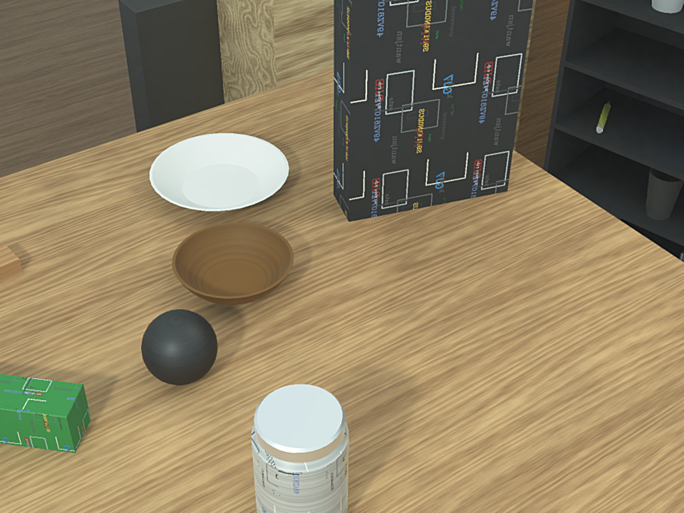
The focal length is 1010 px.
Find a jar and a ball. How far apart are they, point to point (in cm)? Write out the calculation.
Jar: at (301, 452), depth: about 70.4 cm
Ball: at (179, 347), depth: about 85.8 cm
Gap in the image plane: about 12.5 cm
Depth gap = 85.8 - 70.4 = 15.4 cm
Straight-line distance = sqrt(gap in the image plane^2 + depth gap^2) = sqrt(12.5^2 + 15.4^2) = 19.8 cm
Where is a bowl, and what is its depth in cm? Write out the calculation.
Location: (233, 262)
Edges: (172, 263), (292, 263)
Span in the image = 292 - 172 = 120 px
Physical span: about 11.7 cm
Distance = focal length * physical span / span in the image = 1010 * 11.7 / 120 = 98.5 cm
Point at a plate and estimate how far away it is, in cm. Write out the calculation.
Location: (219, 172)
Edges: (149, 172), (288, 172)
Span in the image = 288 - 149 = 139 px
Physical span: about 15.3 cm
Distance = focal length * physical span / span in the image = 1010 * 15.3 / 139 = 111.2 cm
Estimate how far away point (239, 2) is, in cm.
219.7
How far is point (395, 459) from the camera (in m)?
0.84
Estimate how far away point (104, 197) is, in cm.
112.5
